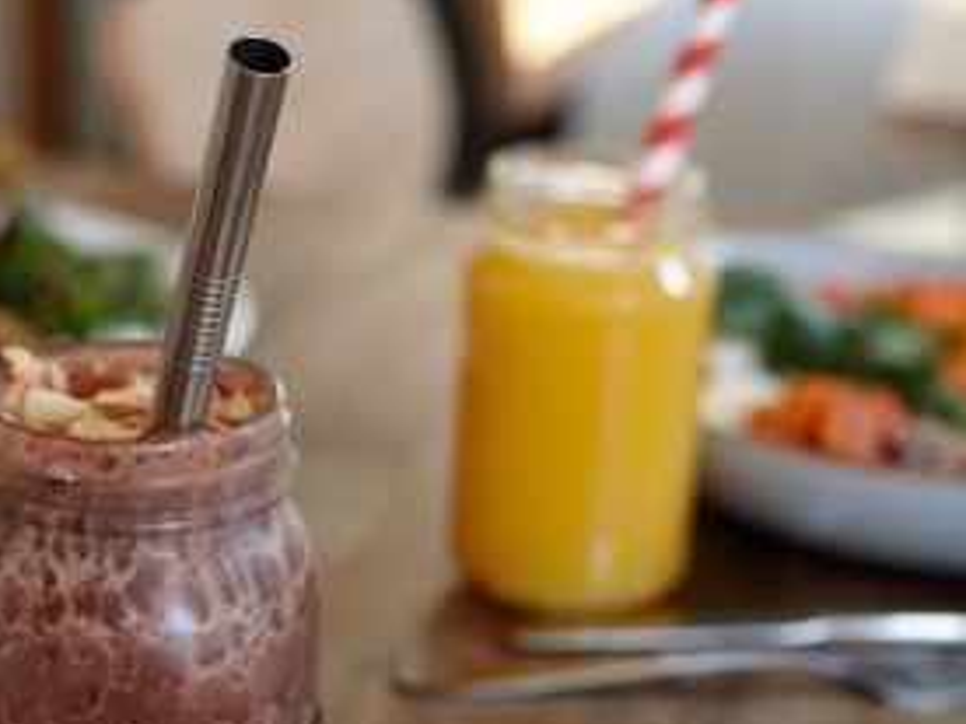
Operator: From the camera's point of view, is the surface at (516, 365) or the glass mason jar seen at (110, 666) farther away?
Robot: the surface at (516, 365)
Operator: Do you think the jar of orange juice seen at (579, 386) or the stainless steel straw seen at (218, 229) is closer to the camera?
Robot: the stainless steel straw
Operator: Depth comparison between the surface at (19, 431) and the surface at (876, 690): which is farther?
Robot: the surface at (876, 690)
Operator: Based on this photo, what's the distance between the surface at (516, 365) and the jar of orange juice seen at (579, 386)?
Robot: ~0.018 metres
